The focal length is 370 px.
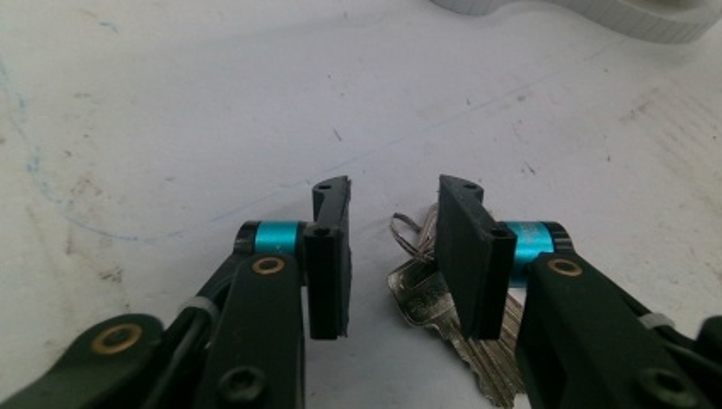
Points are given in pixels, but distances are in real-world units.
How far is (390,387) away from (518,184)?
93 mm

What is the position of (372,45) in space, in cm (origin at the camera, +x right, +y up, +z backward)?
(0.6, 7.2, -16.7)

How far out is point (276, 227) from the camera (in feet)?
0.28

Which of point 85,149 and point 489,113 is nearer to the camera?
point 85,149

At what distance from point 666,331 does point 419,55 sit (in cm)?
14.5

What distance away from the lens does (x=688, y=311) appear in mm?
138

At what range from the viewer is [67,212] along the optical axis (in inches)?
4.10

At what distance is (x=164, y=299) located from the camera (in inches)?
3.91

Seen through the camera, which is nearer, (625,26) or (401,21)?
(401,21)

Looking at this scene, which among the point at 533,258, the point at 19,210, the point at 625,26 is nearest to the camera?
the point at 533,258

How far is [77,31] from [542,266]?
0.17m

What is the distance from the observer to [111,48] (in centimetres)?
13.4

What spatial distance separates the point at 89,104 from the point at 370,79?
10.3 cm

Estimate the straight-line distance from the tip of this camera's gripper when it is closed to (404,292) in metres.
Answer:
0.02

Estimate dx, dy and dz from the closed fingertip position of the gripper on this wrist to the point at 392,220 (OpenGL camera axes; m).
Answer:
(0.001, 0.001, -0.015)

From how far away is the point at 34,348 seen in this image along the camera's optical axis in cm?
8.8

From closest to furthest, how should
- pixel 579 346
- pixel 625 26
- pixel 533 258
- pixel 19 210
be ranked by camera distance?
1. pixel 579 346
2. pixel 533 258
3. pixel 19 210
4. pixel 625 26

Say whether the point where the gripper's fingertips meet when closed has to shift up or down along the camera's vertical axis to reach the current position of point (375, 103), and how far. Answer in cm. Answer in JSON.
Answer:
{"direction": "up", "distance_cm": 4.8}

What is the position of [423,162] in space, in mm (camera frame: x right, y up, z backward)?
(25, 16, -142)

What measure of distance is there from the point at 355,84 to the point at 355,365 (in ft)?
0.35

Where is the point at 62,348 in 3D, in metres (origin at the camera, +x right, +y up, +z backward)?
(-0.073, -0.035, -0.089)

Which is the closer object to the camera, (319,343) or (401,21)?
(319,343)

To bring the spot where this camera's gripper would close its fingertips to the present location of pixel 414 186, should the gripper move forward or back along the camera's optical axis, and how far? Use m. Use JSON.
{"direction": "forward", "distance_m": 0.023}

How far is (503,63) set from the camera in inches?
7.23

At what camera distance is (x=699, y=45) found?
0.24 metres

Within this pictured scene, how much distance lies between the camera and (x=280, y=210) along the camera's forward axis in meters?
0.12

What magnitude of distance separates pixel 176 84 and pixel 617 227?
181mm
